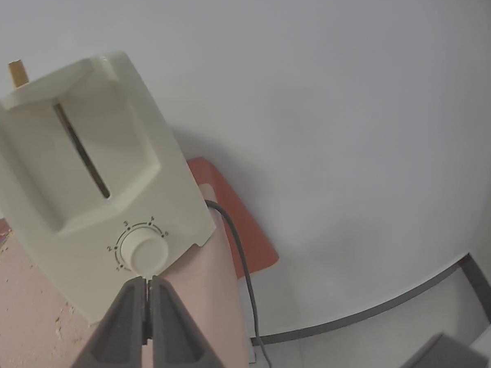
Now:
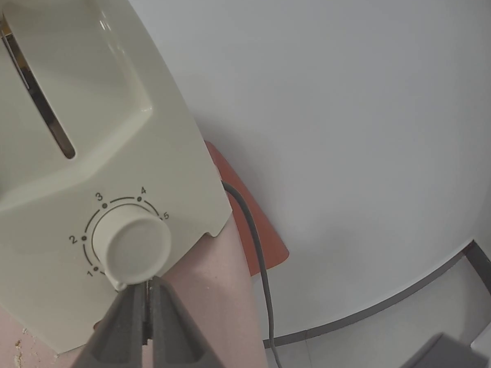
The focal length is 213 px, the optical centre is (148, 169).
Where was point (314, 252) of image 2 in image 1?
[302, 256]
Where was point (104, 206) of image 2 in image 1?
[128, 228]
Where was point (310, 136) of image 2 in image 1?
[298, 156]
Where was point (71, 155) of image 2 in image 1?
[107, 196]
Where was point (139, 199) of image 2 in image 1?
[149, 224]
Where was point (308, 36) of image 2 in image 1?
[301, 69]
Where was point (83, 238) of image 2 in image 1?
[115, 247]
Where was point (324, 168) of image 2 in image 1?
[310, 184]
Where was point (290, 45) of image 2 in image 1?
[283, 77]
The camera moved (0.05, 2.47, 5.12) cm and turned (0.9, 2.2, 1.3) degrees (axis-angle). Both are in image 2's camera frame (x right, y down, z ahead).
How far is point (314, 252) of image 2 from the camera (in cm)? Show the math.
In image 1: (302, 256)
Lens distortion: too large to triangulate
Depth by eye ≈ 31.1 cm
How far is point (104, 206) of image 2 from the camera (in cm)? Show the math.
In image 1: (128, 228)
Lens distortion: small
Without the rotation = (128, 228) rotated by (-0.9, -2.2, -1.3) degrees = (121, 232)
Shift in y = 232 − 206 = 26 px
Pixels from centre = 232 − 169 = 63 px
Depth = (focal length × move down − pixels from centre × move ahead) ÷ shift = (213 × 2.47 − 63 × 5.12) ÷ 26 = (526.11 − 322.56) ÷ 26 = 203.55 ÷ 26 = 7.8 cm
